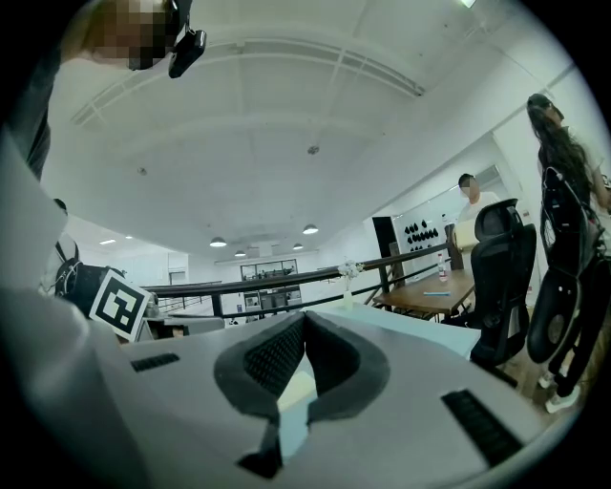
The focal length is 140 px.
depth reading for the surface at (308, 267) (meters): 7.58
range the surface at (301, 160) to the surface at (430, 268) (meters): 3.09
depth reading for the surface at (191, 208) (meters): 3.47
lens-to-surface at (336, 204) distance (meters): 4.61
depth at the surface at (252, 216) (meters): 4.68
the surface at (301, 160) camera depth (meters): 2.98
